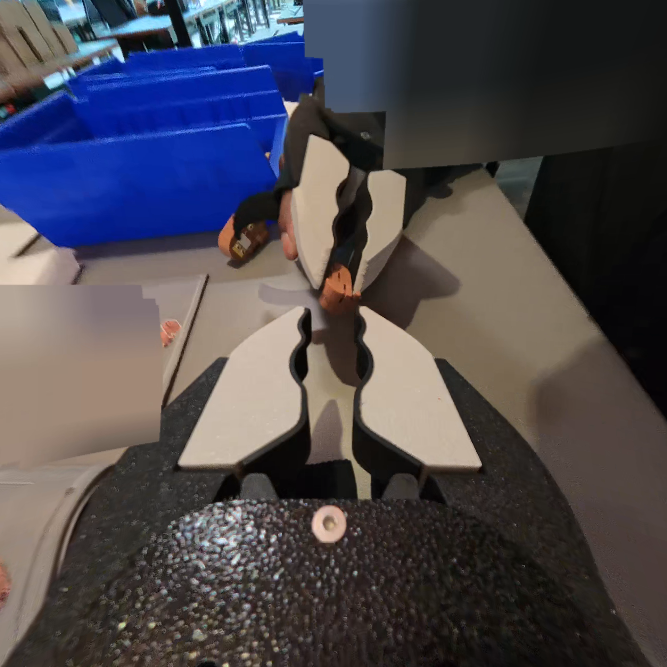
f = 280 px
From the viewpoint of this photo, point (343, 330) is 0.227 m away.
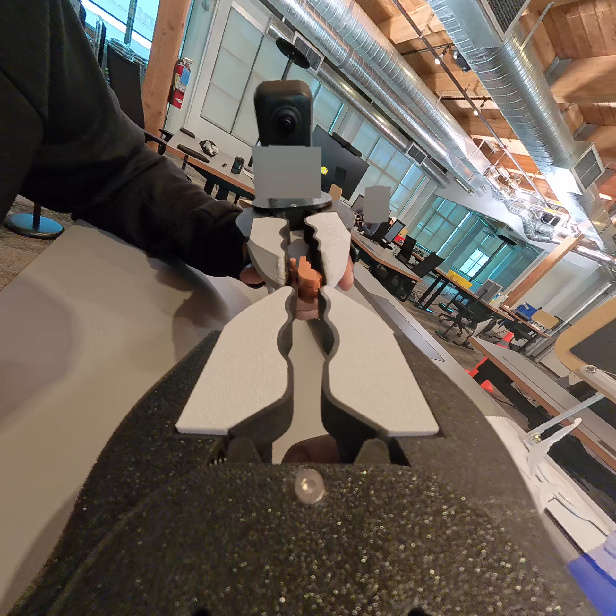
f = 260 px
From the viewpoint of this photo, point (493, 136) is 4.499 m away.
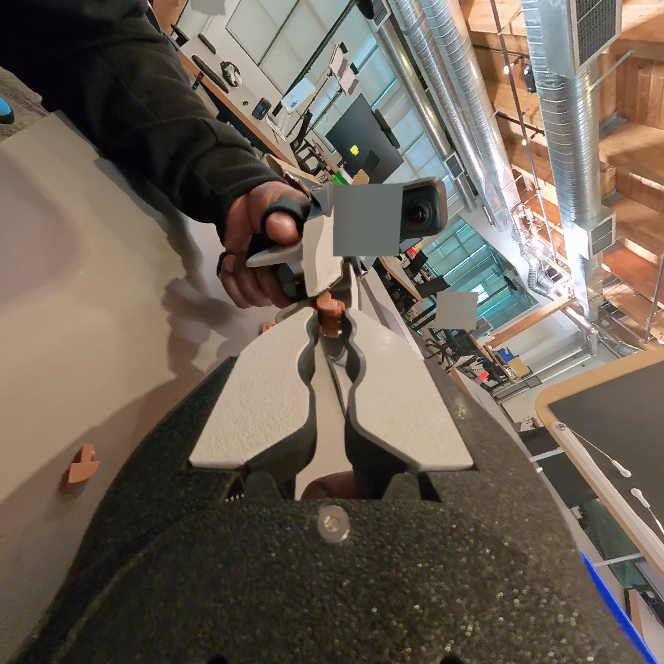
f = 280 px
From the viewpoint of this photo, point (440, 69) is 4.133 m away.
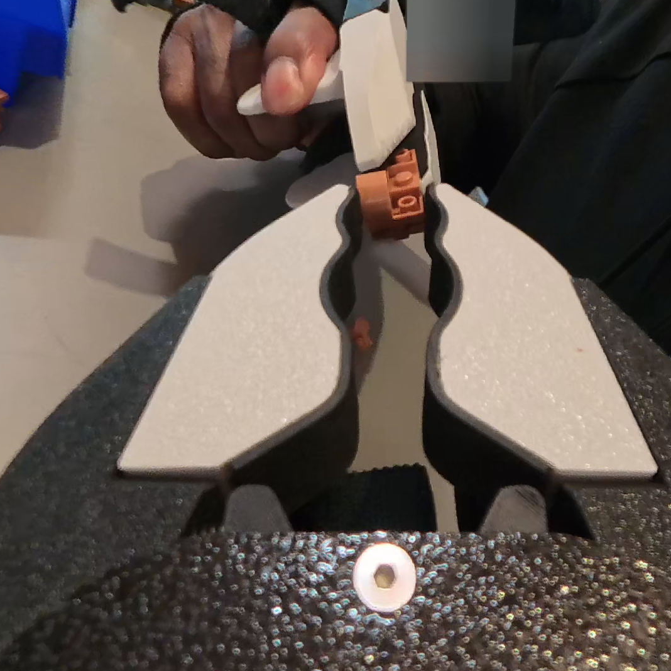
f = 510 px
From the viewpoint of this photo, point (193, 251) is 0.252 m away.
